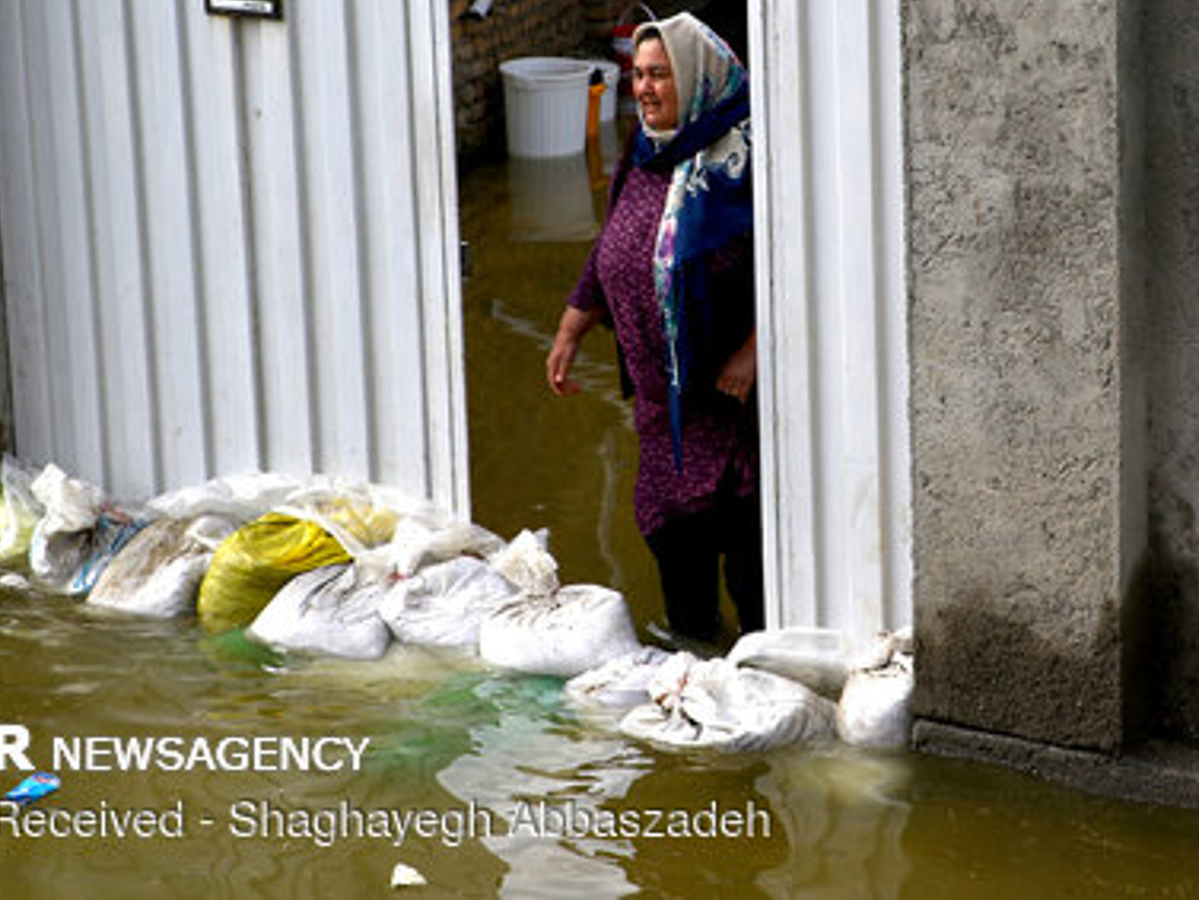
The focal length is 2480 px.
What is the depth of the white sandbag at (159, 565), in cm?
667.2
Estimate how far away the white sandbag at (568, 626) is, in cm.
609.8
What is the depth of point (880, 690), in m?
5.71
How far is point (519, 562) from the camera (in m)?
6.36
